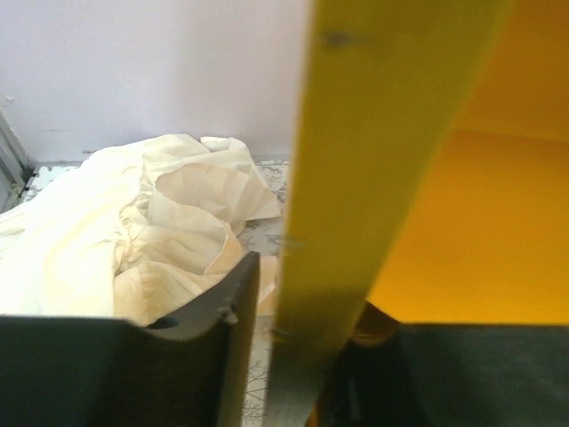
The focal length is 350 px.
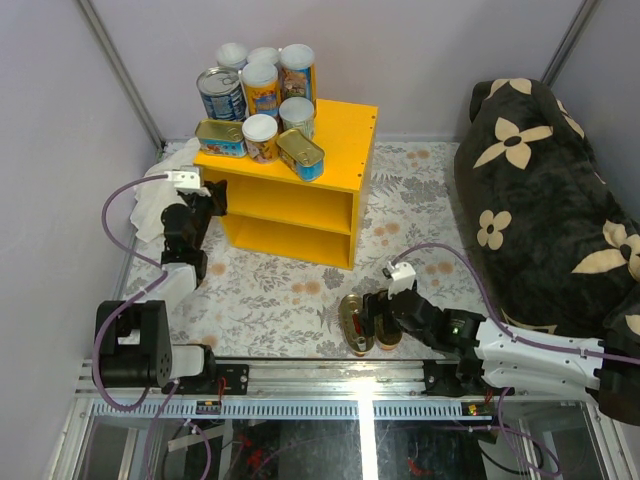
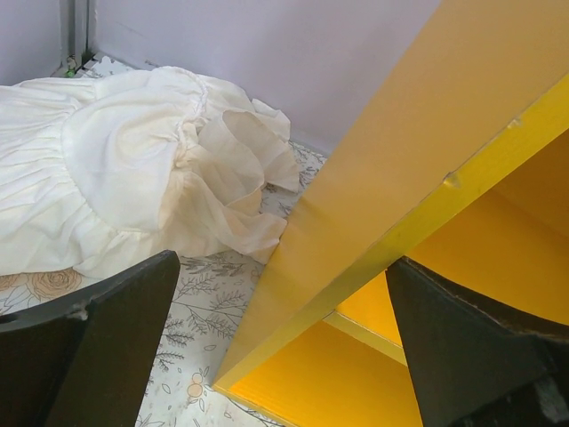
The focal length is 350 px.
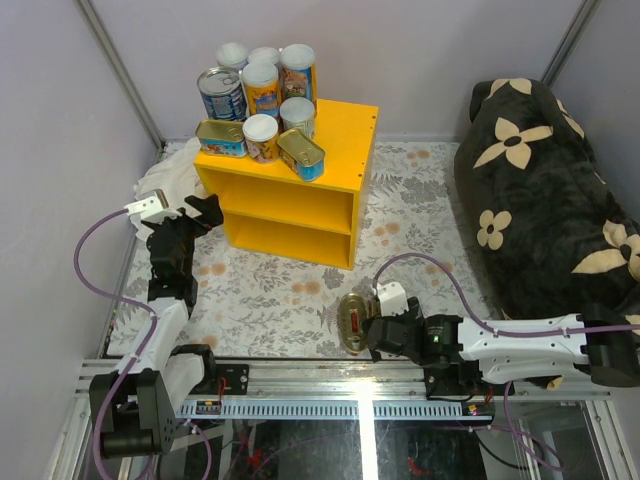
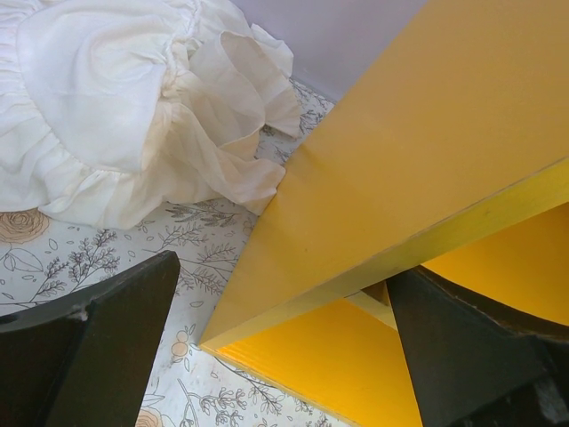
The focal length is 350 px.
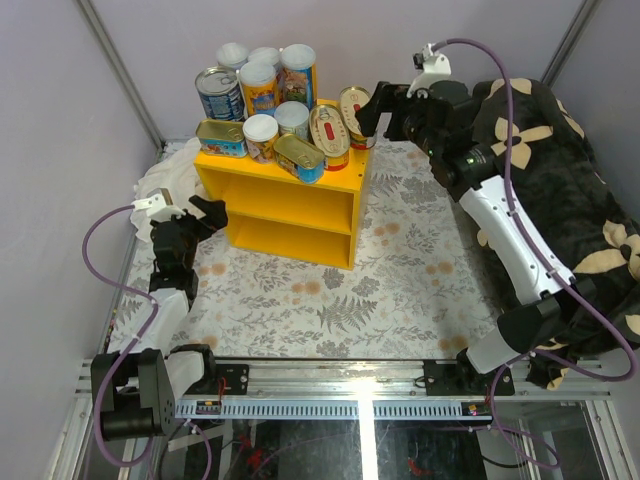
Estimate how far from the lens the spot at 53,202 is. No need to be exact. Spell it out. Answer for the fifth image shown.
Two hundred forty-six millimetres
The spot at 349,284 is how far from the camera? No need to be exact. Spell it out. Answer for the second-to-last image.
One hundred forty-two millimetres
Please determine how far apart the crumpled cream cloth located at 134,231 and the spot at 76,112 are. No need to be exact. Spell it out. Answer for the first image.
Two hundred fifty-two millimetres
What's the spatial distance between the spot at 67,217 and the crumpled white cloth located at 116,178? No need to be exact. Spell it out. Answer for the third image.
Fifty-four millimetres
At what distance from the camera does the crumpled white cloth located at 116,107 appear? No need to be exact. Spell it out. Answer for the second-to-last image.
Two hundred thirty-three millimetres
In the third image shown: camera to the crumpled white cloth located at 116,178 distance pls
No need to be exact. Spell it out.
Two hundred eighty-two millimetres
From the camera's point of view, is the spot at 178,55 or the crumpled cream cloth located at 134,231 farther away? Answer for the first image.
The spot at 178,55
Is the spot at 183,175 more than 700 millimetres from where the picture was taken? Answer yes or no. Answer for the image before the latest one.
No
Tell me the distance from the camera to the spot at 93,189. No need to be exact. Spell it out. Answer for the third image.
Two hundred eighty-four millimetres
